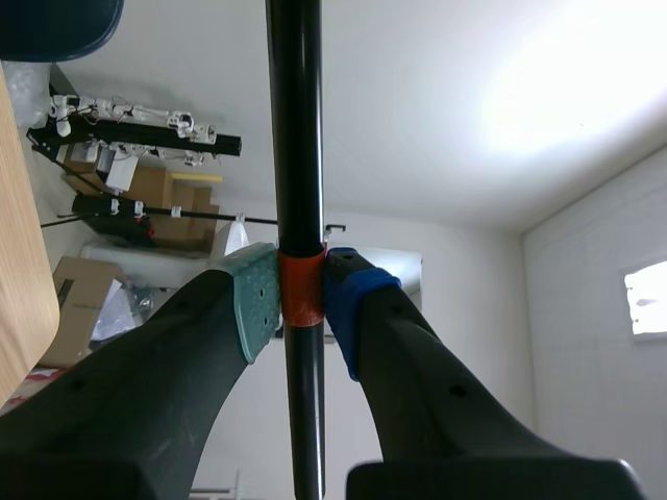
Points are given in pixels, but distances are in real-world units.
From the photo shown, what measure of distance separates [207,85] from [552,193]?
1809 mm

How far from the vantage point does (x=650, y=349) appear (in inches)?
65.26

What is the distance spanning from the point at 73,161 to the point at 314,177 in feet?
6.61

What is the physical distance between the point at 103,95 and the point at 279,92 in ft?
6.22

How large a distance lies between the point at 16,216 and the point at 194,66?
4.087 ft

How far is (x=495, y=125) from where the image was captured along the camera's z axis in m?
1.70

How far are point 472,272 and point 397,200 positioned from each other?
2.337 feet

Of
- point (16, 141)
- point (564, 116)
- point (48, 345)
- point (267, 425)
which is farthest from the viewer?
point (267, 425)

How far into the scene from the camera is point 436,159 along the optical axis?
6.467ft

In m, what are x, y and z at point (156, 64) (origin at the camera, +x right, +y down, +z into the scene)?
(-0.666, -0.668, 1.466)

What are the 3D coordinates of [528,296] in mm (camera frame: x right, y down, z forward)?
(1197, 309, 2573)

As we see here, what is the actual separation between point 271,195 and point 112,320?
1.05m

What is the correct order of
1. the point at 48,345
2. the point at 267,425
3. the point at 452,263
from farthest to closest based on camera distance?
1. the point at 452,263
2. the point at 267,425
3. the point at 48,345

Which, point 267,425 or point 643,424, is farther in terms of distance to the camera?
point 267,425

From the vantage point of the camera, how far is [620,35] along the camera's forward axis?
126.2 centimetres

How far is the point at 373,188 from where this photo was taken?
2268 mm

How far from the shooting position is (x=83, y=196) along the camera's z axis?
183.2 centimetres

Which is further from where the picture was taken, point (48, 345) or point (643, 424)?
point (643, 424)

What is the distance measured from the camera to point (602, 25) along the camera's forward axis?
1234 millimetres

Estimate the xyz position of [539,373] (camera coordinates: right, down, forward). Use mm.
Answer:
(1163, 735, 2361)

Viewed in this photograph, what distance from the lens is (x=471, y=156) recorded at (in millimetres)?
1925

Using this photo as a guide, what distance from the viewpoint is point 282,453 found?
7.227 feet

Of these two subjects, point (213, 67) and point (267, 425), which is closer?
point (213, 67)
